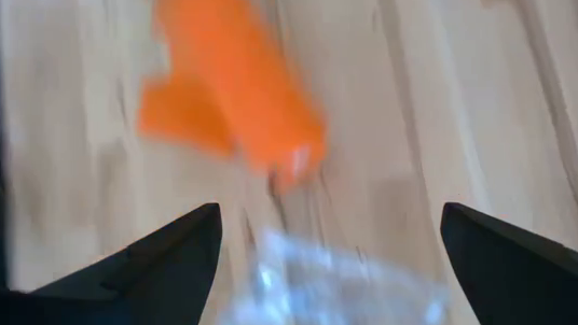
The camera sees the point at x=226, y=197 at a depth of 323 mm.
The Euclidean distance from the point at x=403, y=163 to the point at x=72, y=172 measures 323 mm.
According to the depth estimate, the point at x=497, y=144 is 283 mm from the camera.
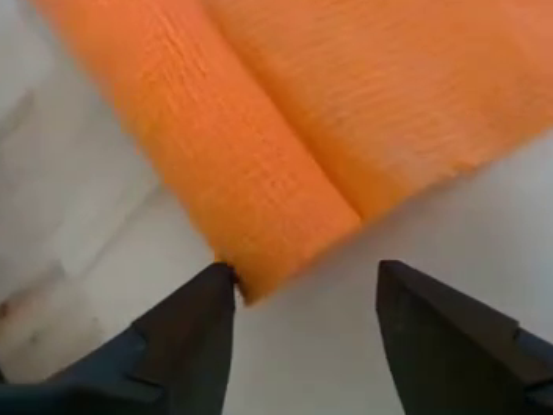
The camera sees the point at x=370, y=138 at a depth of 116 mm.
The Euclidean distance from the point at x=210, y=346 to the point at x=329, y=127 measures 60 mm.
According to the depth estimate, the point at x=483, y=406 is 65 mm from the camera.
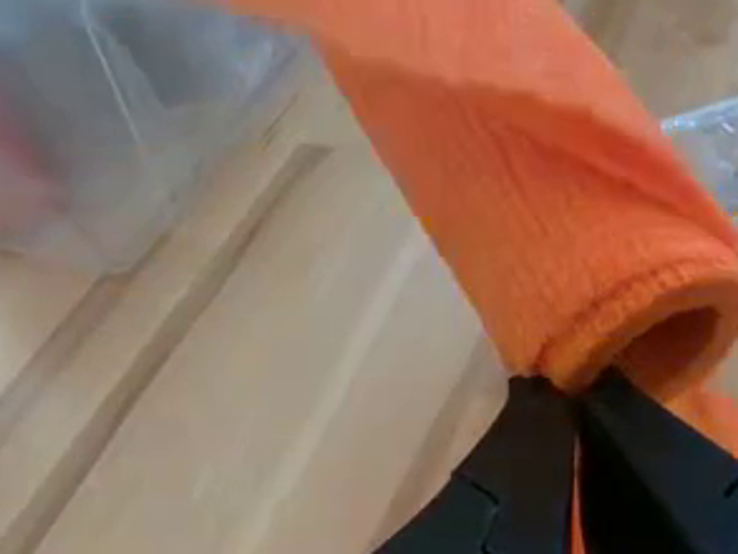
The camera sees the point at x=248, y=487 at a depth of 282 mm.
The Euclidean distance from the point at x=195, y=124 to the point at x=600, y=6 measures 216 mm.
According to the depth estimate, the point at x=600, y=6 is 419 mm from the camera.
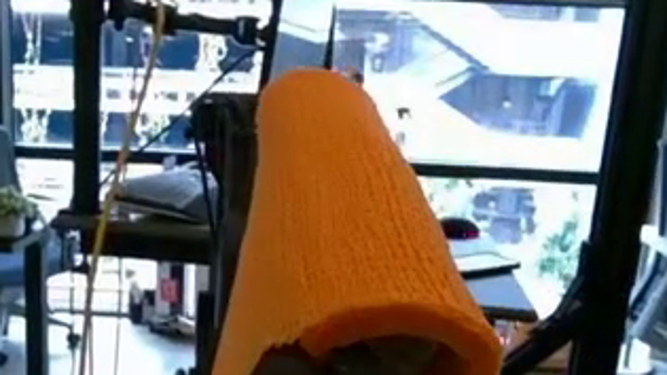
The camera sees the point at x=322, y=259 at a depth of 110 mm.
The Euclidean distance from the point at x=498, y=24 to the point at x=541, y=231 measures 981 mm.
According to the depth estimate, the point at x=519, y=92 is 3369 mm from the camera.
